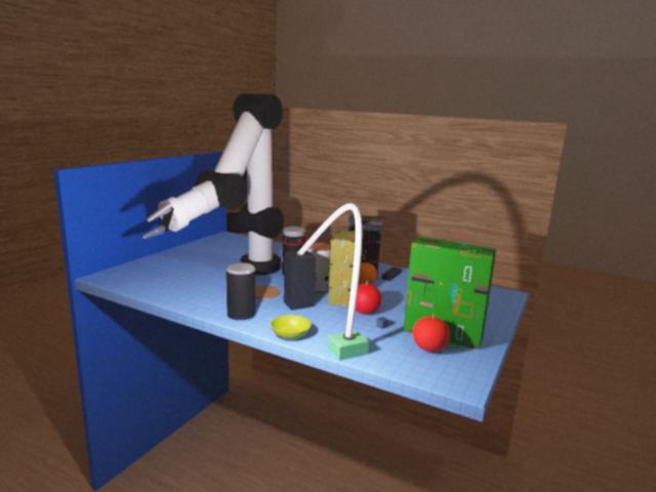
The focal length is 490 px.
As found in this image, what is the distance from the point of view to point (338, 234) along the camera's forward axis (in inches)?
48.54

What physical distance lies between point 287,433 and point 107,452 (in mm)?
616

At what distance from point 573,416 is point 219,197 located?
1.702 metres

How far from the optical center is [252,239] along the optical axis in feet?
4.633

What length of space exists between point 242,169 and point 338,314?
1.466 feet

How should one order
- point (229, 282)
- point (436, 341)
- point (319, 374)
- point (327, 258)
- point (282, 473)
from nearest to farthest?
1. point (436, 341)
2. point (229, 282)
3. point (327, 258)
4. point (282, 473)
5. point (319, 374)

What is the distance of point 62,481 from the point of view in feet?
5.091

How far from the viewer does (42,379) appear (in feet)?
6.827

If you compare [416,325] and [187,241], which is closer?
[416,325]

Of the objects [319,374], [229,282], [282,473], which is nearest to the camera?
[229,282]

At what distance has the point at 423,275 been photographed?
1.055 m

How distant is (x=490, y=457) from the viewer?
1741 millimetres

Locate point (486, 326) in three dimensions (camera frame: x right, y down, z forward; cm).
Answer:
(37.4, 19.0, 115.5)

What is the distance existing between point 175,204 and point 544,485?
148.0 centimetres

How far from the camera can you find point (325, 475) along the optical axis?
5.335ft

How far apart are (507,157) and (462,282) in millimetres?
653

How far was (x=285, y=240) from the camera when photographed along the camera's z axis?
1371 millimetres

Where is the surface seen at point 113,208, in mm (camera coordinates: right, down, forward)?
(-612, -107, 1393)

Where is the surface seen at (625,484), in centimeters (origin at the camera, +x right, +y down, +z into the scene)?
(100.3, 80.2, 164.5)

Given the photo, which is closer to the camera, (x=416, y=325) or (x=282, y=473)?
(x=416, y=325)

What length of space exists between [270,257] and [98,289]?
46.6 centimetres

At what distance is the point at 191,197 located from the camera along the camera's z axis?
1174 mm
